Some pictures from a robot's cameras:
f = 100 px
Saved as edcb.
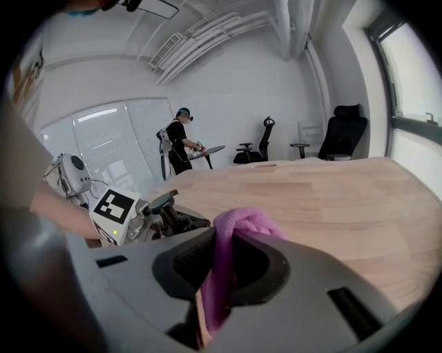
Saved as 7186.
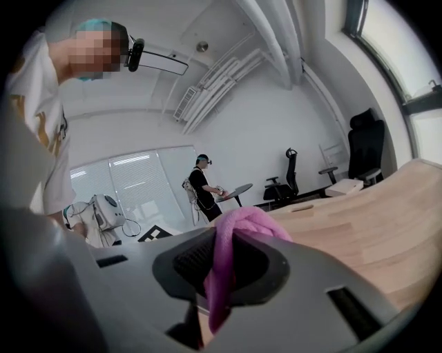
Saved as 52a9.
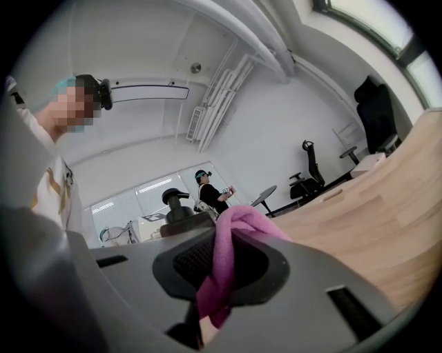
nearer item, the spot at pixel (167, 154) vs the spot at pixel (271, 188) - the spot at pixel (271, 188)
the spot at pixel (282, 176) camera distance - 1995 mm
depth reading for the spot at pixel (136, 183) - 1884 mm
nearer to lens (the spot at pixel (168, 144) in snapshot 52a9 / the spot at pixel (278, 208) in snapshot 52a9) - the spot at pixel (278, 208) in snapshot 52a9
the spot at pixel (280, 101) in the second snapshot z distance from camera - 1518 mm
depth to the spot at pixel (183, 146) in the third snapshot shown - 2932 mm
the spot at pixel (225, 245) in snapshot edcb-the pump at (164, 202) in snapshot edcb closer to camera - the spot at pixel (225, 245) in snapshot edcb
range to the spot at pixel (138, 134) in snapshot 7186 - 1918 mm
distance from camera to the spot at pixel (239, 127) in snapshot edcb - 1958 mm
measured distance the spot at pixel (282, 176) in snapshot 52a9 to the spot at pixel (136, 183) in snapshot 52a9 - 3134 mm
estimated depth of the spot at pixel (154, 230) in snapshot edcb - 150 mm
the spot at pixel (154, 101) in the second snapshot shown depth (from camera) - 1868 mm
